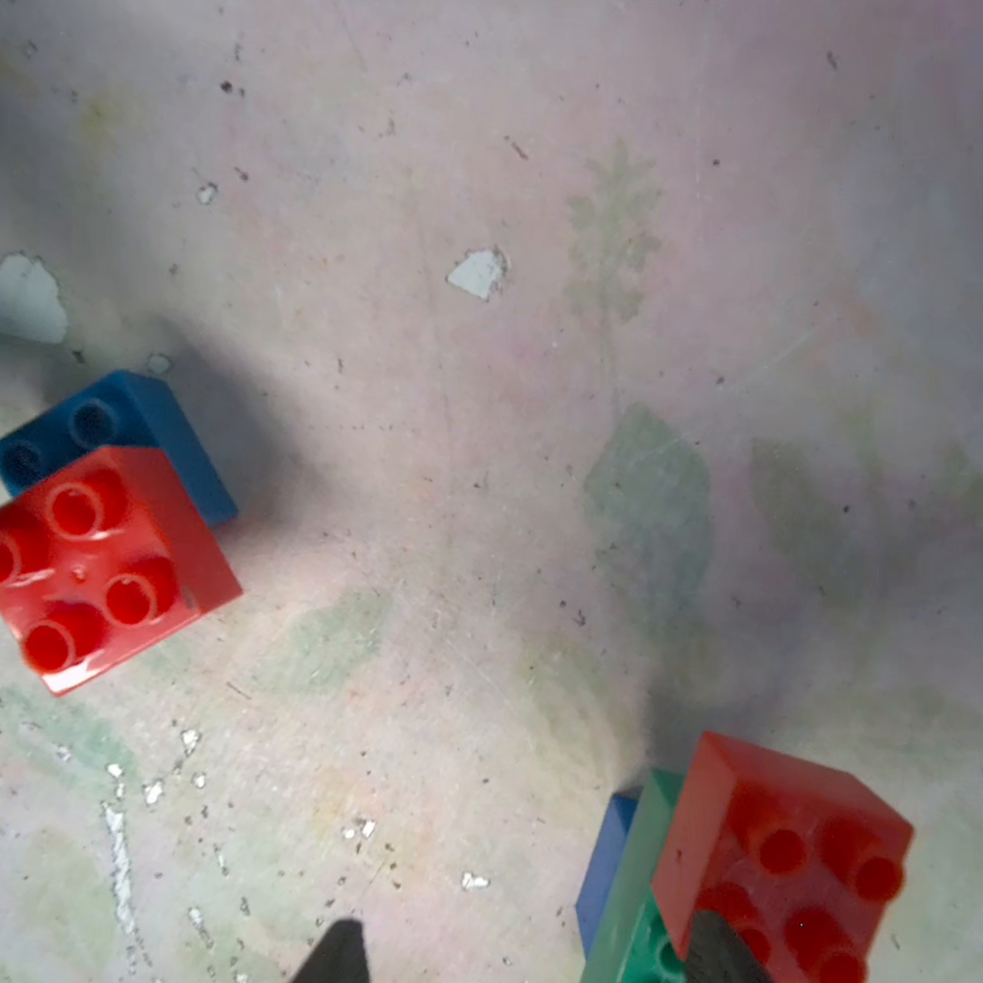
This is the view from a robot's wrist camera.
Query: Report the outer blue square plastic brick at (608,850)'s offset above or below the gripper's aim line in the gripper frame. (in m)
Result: Move the gripper 0.04 m down.
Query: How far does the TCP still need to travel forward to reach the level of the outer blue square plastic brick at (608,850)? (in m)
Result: About 0.05 m, forward only.
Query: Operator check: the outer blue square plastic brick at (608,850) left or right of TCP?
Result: I'd say right.
